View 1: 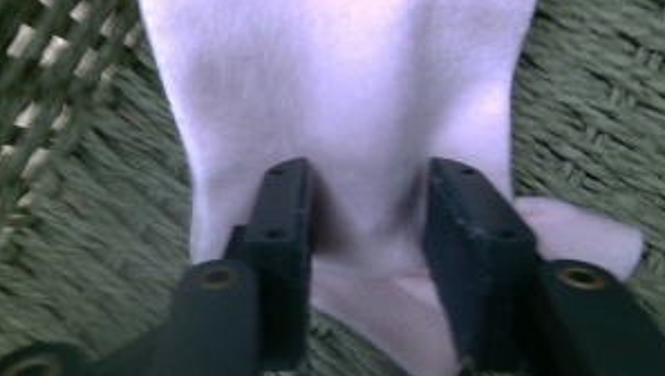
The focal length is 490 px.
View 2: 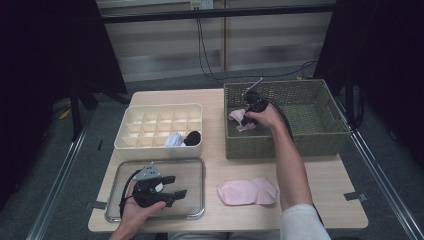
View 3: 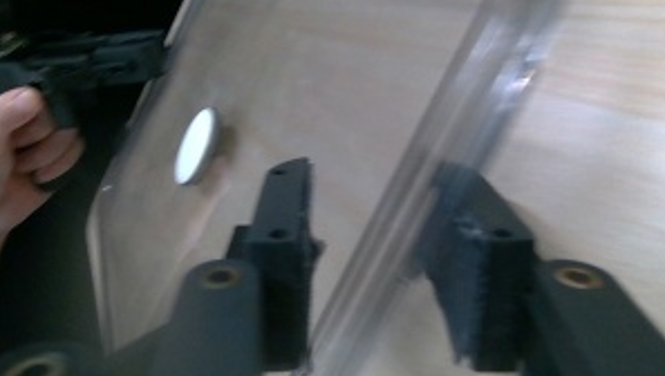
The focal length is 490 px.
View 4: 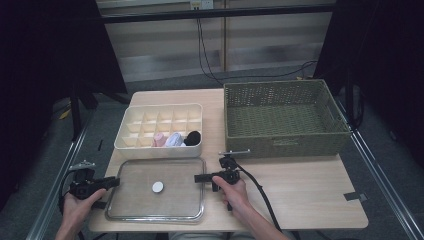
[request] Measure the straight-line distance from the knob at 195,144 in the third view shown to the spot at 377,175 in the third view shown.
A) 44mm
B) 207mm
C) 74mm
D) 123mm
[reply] D
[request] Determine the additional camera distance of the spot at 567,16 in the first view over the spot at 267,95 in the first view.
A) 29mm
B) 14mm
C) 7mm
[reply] A
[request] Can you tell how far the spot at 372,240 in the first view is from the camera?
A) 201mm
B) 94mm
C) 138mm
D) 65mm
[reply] B
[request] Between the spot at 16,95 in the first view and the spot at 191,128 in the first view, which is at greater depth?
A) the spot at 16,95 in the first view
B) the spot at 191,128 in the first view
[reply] A
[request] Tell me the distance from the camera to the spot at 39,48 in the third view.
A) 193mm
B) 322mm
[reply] B
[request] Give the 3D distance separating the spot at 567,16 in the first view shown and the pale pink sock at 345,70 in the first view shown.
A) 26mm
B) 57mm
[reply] B
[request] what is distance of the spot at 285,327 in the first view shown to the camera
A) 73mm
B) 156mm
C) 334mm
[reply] A
